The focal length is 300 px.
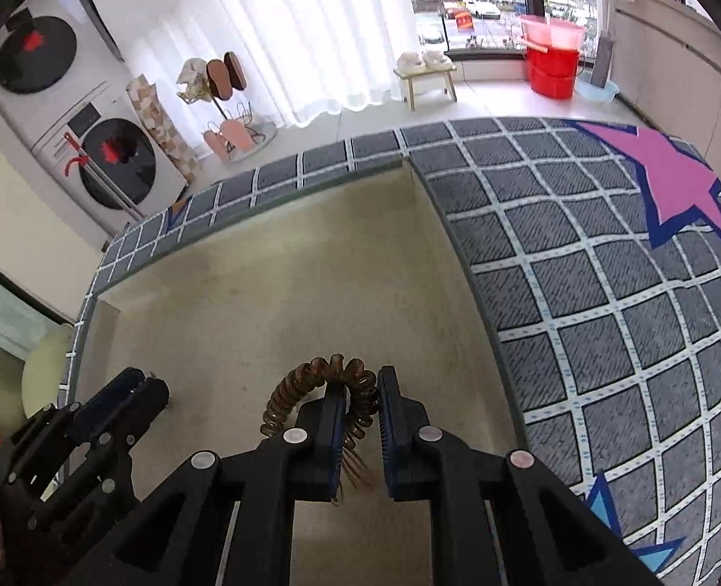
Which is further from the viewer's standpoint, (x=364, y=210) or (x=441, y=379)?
(x=364, y=210)

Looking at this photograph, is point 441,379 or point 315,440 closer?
point 315,440

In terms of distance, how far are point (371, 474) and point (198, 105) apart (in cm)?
192.1

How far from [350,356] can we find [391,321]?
0.084ft

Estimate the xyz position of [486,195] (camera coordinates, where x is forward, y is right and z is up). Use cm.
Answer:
(17.1, 7.9, 6.2)

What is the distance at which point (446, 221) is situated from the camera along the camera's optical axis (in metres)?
0.127

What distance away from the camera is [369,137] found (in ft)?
0.762

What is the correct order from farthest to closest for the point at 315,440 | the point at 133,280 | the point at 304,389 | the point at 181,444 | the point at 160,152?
the point at 160,152
the point at 133,280
the point at 181,444
the point at 304,389
the point at 315,440

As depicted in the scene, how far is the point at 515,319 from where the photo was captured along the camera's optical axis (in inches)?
5.11

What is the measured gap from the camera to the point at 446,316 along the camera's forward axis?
5.45 inches

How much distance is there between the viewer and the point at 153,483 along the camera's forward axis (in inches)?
4.96

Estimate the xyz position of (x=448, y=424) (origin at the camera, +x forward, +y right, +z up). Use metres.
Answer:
(0.113, 0.036, -0.054)

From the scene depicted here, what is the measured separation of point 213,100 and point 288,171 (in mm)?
1573

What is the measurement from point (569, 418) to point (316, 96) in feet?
5.756

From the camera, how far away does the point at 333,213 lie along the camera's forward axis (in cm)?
17.3

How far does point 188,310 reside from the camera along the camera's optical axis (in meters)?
0.187

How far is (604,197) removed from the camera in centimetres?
14.6

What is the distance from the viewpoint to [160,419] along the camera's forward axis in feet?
0.485

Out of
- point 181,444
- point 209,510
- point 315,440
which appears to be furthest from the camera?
point 181,444

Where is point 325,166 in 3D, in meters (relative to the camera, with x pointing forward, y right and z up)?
(0.227, -0.028, 0.102)

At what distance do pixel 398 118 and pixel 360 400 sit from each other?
1.489 meters

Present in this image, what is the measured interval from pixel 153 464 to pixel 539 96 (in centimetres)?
189.3
